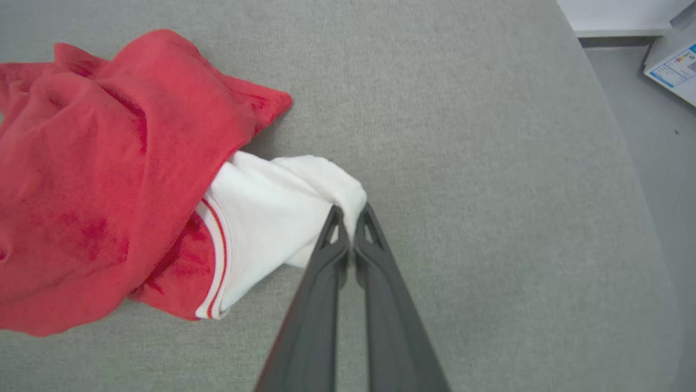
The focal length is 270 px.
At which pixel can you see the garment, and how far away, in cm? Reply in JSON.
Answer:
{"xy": [98, 164], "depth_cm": 15.8}

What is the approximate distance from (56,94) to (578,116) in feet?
1.372

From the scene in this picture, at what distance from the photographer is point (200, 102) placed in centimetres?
17.7

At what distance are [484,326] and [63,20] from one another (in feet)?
1.646

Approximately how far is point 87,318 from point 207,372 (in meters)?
0.084

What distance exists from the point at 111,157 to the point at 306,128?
0.130m

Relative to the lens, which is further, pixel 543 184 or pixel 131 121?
pixel 543 184

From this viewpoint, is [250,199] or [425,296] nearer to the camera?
[250,199]

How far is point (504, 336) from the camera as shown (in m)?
0.182

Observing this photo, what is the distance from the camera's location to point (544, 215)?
20.4 cm

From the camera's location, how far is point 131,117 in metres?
0.166

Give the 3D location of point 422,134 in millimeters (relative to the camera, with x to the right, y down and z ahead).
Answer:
(62, -48, 220)

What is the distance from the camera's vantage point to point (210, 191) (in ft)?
0.545

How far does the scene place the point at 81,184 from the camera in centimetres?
15.6

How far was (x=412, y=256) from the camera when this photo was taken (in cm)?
19.5

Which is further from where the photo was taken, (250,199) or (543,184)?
(543,184)

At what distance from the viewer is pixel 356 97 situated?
0.228m

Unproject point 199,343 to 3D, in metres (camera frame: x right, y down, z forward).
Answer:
(-0.103, 0.105, 0.181)
